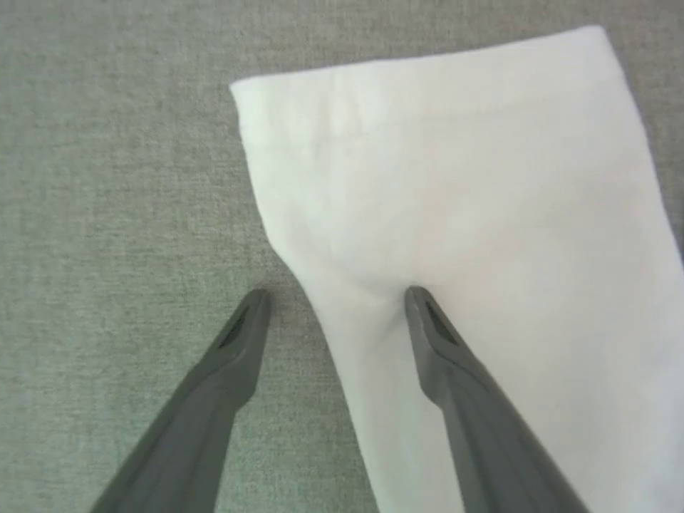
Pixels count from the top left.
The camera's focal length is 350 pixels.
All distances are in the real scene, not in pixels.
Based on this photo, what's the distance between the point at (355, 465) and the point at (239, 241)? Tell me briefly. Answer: Roughly 7.7 cm.
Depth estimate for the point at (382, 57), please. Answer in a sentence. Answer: Its depth is about 10.2 cm.
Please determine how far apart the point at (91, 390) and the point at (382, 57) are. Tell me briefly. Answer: About 13.7 cm.
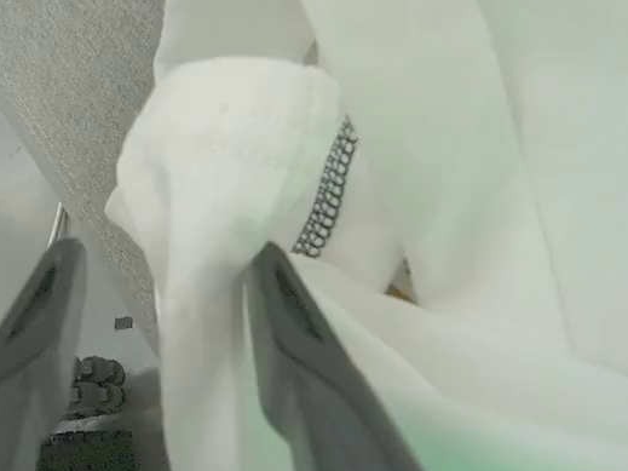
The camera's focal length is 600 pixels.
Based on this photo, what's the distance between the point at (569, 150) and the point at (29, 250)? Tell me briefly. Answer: Roughly 61.3 cm.
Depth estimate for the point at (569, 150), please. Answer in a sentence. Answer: Its depth is about 13.6 cm.
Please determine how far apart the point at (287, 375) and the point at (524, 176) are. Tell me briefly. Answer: About 7.7 cm.
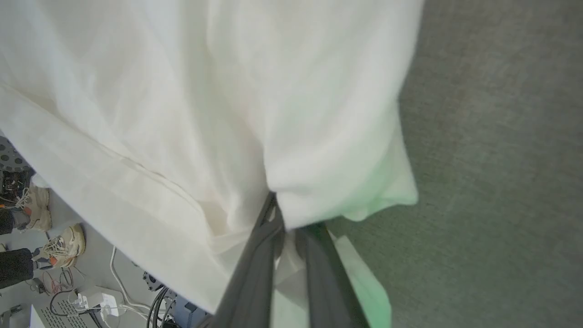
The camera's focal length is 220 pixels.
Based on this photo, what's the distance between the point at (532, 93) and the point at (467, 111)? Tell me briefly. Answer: Roughly 2.1 cm.
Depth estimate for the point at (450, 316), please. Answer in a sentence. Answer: Its depth is about 9.6 cm.
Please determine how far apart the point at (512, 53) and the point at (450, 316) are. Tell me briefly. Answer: About 10.7 cm.
